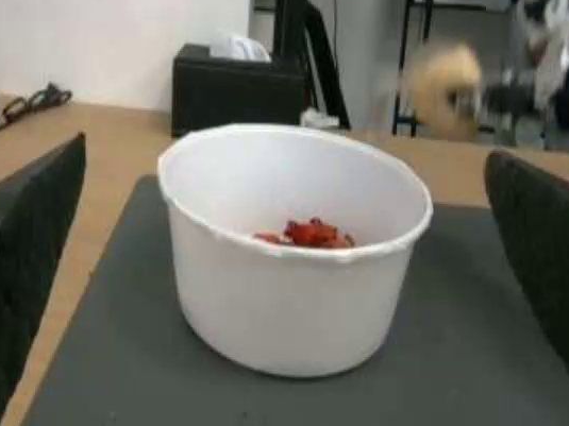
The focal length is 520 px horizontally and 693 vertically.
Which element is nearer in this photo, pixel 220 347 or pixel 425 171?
pixel 220 347

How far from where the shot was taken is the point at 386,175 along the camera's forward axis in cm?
49.7

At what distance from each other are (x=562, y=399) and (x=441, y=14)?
277.7 centimetres

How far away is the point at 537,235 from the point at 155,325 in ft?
1.169

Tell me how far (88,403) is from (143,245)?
0.186 metres

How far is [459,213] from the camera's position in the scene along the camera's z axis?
667 millimetres

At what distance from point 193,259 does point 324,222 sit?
0.190 metres

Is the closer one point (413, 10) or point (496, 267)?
point (496, 267)

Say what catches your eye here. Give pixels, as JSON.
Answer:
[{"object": "white round bowl", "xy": [294, 240]}]

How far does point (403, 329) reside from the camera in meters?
0.462

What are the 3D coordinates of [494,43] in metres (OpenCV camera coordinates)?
(1.190, -0.732, 2.994)

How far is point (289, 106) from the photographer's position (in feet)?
2.572

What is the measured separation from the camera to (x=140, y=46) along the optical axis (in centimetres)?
86.6

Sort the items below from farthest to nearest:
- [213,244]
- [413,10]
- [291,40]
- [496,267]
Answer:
[413,10] → [291,40] → [496,267] → [213,244]

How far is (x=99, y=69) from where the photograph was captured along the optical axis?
2.869 ft

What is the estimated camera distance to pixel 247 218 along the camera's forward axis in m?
0.536

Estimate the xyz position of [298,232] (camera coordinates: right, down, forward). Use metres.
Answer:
(0.013, 0.014, 0.524)

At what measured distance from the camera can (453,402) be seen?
1.307ft
